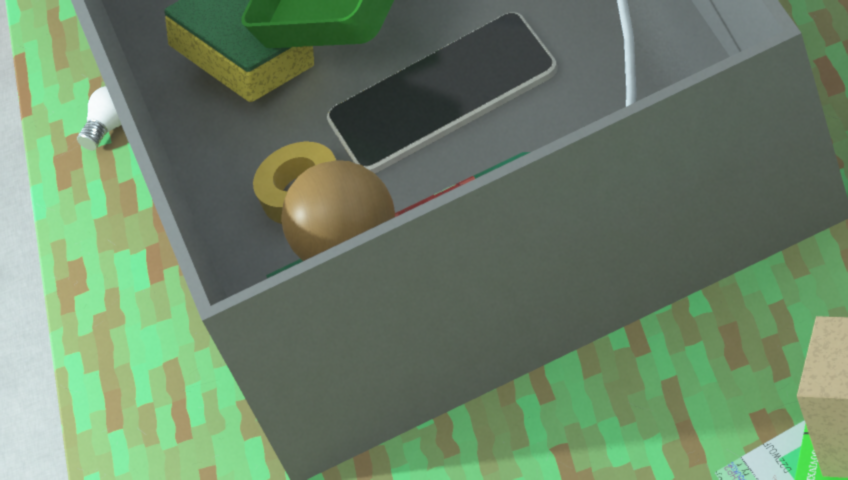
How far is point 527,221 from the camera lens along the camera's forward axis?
5.658 feet

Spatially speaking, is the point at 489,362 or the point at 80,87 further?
the point at 80,87

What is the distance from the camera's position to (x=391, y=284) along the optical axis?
5.646 feet

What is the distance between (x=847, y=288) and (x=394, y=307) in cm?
29.0

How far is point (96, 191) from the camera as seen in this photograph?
6.719 ft

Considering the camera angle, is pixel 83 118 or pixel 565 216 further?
pixel 83 118

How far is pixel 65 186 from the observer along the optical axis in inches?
81.16

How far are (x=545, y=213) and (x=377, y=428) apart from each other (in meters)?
0.187

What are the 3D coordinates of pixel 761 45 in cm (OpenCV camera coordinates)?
(20.4, -11.7, 170.1)

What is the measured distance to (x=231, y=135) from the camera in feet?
6.693

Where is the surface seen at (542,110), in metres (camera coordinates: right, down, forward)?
(0.083, -0.090, 1.962)

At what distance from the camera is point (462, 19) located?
2.048 m

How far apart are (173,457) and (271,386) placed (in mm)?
142

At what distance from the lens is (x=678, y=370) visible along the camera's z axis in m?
1.777

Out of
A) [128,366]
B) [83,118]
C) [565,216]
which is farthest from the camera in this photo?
[83,118]

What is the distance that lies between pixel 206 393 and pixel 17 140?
4.273 feet

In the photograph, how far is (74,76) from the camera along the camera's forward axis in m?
2.140
